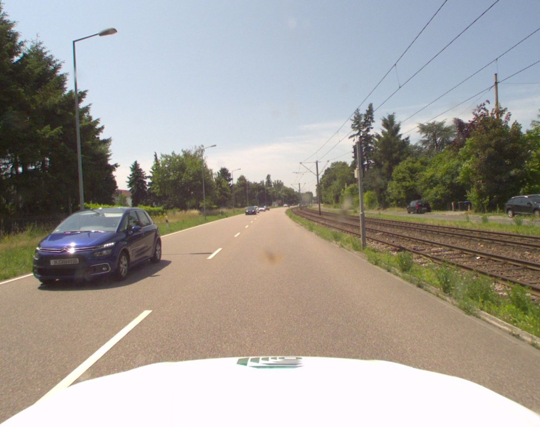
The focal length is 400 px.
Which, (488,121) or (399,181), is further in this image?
(399,181)

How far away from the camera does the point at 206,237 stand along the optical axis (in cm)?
2030

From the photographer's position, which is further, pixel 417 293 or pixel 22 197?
pixel 22 197

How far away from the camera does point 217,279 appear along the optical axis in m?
8.52

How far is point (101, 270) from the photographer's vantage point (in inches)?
346

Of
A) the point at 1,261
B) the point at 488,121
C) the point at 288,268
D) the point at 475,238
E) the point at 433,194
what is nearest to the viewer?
the point at 288,268

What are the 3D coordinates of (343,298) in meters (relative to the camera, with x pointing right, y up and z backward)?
(1.20, -1.36, -6.58)

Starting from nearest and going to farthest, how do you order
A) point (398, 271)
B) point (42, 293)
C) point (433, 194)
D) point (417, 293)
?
point (417, 293), point (42, 293), point (398, 271), point (433, 194)

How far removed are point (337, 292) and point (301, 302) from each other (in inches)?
38.3

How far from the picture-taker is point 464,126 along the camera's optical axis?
4697 cm

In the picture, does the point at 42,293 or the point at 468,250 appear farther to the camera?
the point at 468,250

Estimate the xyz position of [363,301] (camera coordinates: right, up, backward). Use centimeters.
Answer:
(146, -135, -636)

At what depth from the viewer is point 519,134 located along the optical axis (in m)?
32.4

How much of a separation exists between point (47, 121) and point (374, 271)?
1025 inches

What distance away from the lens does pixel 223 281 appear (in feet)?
27.2

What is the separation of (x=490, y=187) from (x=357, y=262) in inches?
1089

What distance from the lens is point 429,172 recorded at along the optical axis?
45318 mm

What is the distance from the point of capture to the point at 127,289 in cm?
759

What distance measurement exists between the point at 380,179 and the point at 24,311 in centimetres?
6108

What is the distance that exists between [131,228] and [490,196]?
31.4 meters

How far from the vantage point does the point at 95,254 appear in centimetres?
892

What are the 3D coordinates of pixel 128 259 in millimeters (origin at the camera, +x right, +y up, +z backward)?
(-3264, -1052, -9207)

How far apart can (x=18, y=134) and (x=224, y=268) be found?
19.7m
